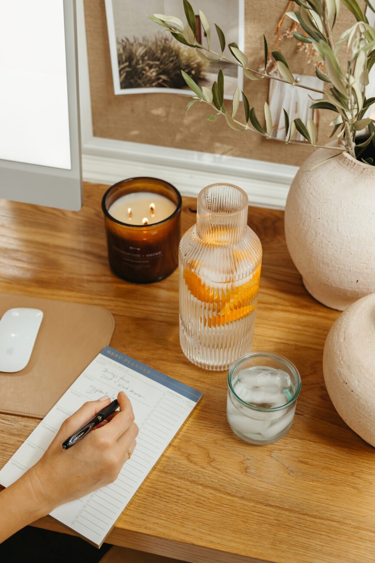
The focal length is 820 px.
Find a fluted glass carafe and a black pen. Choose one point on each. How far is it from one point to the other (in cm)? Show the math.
Fluted glass carafe: at (220, 279), depth ~ 92.1 cm
Black pen: at (90, 424), depth ~ 86.4 cm
Gap across the image ~ 20.6 cm
Depth gap = 92.1 - 86.4 = 5.7 cm
Distance = sqrt(gap across the image**2 + depth gap**2) = sqrt(20.6**2 + 5.7**2) = 21.4 cm
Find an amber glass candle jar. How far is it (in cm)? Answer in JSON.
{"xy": [146, 236], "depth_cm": 102.7}
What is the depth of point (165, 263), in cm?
107.2
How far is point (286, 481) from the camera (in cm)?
88.4
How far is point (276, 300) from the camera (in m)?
1.058
